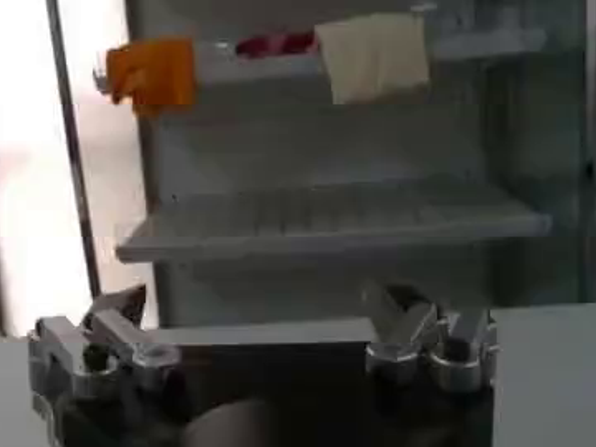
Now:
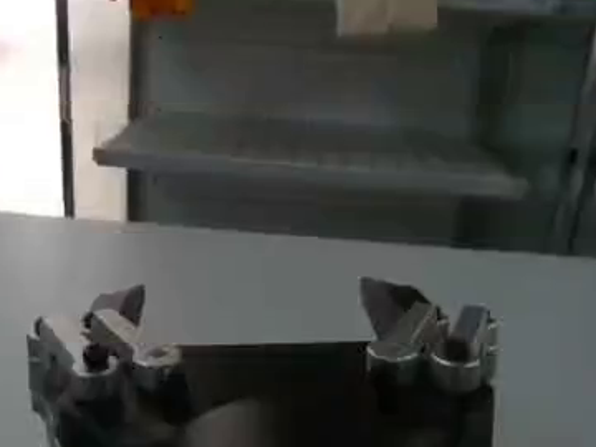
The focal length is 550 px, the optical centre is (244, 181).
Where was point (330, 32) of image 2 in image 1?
[327, 100]
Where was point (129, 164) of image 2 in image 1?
[153, 257]
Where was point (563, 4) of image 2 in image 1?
[550, 36]
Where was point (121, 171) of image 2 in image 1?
[147, 267]
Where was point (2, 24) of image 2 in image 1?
[17, 136]
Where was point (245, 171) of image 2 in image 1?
[266, 248]
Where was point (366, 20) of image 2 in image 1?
[360, 84]
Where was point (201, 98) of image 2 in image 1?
[214, 179]
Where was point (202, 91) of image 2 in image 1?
[214, 173]
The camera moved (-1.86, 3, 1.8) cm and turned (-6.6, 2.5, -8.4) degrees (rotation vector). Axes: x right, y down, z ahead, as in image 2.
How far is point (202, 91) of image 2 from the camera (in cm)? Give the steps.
In image 1: (214, 173)
Lens distortion: small
With the camera's turn undone = (214, 173) rotated by (6.6, -2.5, 8.4) degrees = (196, 103)
Disparity in y = 103 − 91 = 12 px
Pixels from centre = 103 − 181 = -78 px
Depth = (focal length × move down − pixels from centre × move ahead) ÷ disparity = (550 × 3 − (-78) × 1.8) ÷ 12 = (1650 − (-140.4)) ÷ 12 = 1790.4 ÷ 12 = 149.2 cm
